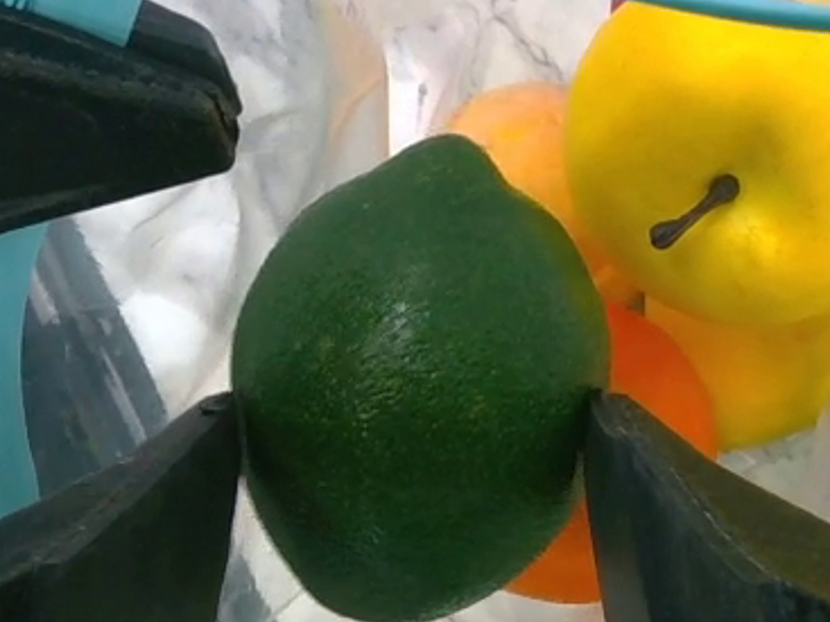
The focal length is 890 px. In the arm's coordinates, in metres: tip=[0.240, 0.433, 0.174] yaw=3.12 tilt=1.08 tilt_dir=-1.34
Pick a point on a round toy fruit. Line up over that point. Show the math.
Round toy fruit: pixel (754, 168)
Spot straight below the gripper: (417, 414)
Offset right in the image ≈ 0.053 m
Offset up in the image ≈ 0.044 m
Image right, in the arm's axes = (cos(yaw), sin(yaw)) = (cos(3.12), sin(3.12)) = (-1.000, 0.022)
Image up, in the arm's axes = (-sin(yaw), cos(yaw)) = (-0.022, -1.000)
Move = offset right * image right + offset up * image up = 0.053 * (-1.000, 0.022) + 0.044 * (-0.022, -1.000) = (-0.054, -0.043) m
Goal = tip + move = (0.240, 0.433) + (-0.054, -0.043) = (0.186, 0.390) m
Distance to move = sqrt((-0.054)^2 + (-0.043)^2) = 0.069 m
Lined up to begin with (within 0.02 m)? 0.069 >= 0.02, so no
